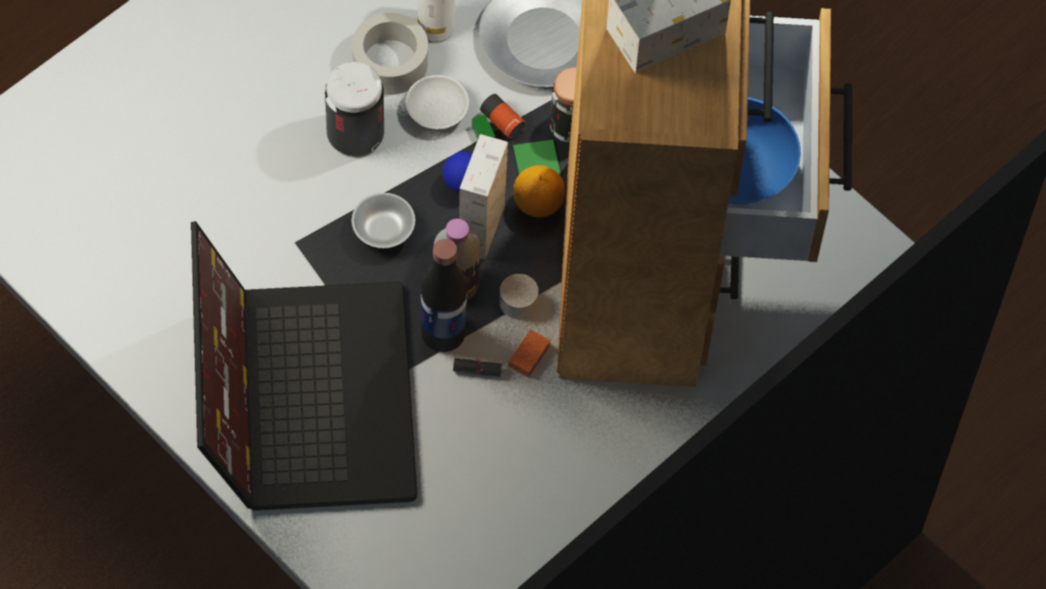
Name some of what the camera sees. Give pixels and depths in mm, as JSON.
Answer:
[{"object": "tile", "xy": [536, 155], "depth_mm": 4375}, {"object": "cylinder", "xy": [518, 296], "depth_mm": 4234}]

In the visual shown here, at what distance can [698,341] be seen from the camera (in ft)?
13.452

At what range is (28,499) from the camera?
492.6 cm

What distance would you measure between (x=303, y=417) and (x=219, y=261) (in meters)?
0.235

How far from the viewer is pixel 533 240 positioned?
4.314 metres

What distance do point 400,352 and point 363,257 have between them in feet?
0.528

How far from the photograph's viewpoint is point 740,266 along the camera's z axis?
4307 millimetres

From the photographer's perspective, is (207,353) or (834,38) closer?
(207,353)

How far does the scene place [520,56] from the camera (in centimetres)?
445.4

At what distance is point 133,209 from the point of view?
4320mm

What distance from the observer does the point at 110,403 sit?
16.437 ft

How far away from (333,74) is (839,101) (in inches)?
51.64

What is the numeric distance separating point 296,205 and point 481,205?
30.3 cm

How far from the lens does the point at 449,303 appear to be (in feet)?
13.477

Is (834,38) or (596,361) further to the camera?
(834,38)

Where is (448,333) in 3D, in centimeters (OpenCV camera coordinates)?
(-10.0, 5.2, 418.1)

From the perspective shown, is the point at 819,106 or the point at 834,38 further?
the point at 834,38

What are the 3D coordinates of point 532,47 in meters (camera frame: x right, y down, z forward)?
(0.013, -0.352, 4.462)
